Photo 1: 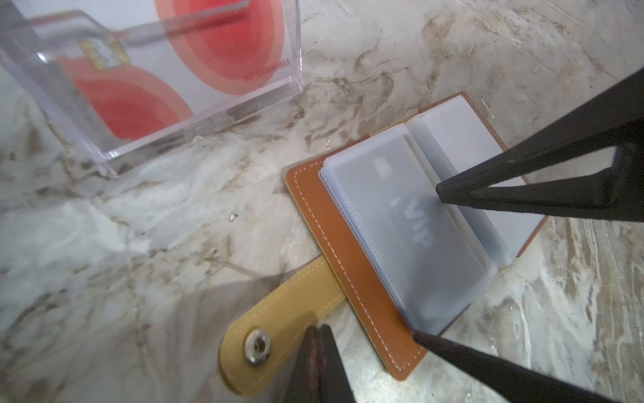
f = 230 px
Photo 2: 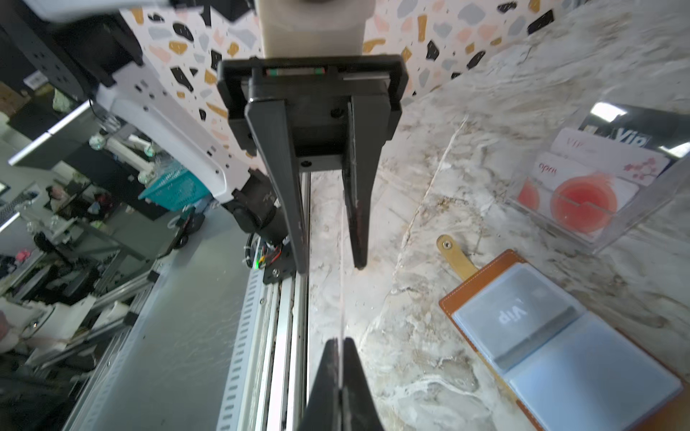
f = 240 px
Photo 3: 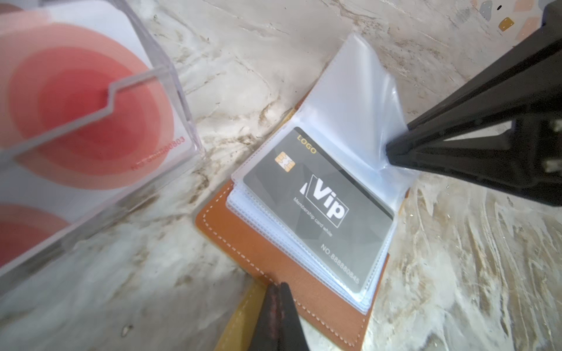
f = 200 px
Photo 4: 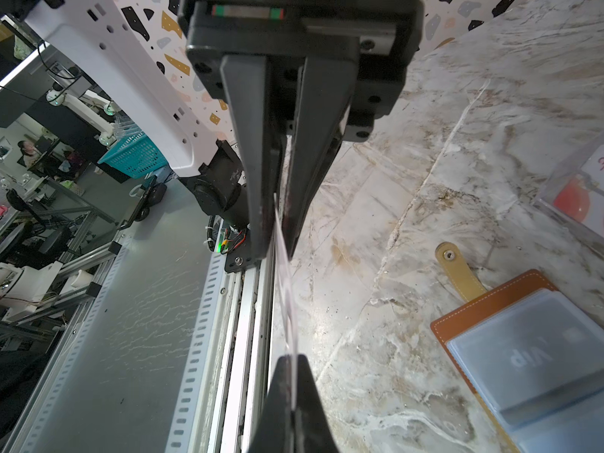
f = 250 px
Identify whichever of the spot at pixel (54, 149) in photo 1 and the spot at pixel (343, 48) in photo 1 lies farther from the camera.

The spot at pixel (343, 48) in photo 1.

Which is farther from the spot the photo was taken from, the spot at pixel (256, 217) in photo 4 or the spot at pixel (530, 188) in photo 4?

The spot at pixel (530, 188) in photo 4.

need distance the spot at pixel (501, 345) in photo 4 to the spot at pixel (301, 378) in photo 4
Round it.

22 cm.

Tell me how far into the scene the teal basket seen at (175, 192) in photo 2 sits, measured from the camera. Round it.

85 cm.

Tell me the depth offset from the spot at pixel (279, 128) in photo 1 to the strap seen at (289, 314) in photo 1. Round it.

-3 cm.

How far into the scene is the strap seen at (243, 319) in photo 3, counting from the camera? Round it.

9 cm.

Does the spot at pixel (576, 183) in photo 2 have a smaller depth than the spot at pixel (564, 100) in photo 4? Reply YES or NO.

YES.

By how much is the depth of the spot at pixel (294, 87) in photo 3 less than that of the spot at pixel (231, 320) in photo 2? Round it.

28 cm.

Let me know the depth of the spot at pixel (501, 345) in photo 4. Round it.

22 cm.

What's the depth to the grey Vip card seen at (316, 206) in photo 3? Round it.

11 cm.

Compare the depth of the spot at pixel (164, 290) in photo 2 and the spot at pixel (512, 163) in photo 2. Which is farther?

The spot at pixel (164, 290) in photo 2.

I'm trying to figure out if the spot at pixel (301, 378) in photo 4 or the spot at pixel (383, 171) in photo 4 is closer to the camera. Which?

The spot at pixel (301, 378) in photo 4.

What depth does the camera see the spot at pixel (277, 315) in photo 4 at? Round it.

34 cm.

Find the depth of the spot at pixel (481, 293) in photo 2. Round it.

27 cm.

